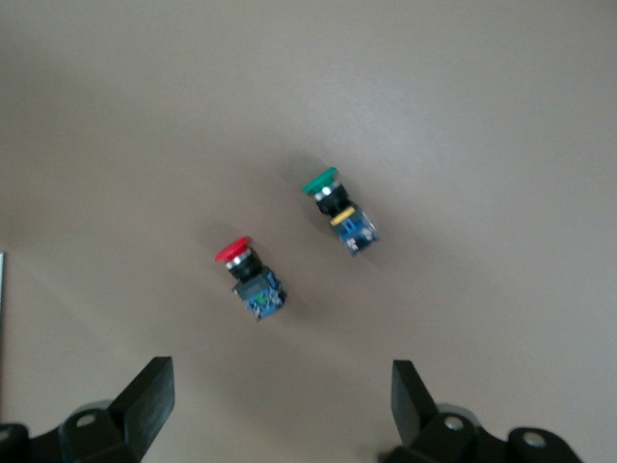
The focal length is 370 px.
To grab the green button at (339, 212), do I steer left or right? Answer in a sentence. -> The side of the gripper that the green button at (339, 212) is on is the right.
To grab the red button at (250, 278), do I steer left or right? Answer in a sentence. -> The side of the gripper that the red button at (250, 278) is on is the left.
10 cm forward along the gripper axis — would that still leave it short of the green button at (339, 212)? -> Yes.
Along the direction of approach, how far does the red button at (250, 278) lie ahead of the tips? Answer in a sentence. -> The forward distance from the fingertips along the approach axis to the red button at (250, 278) is 202 mm.
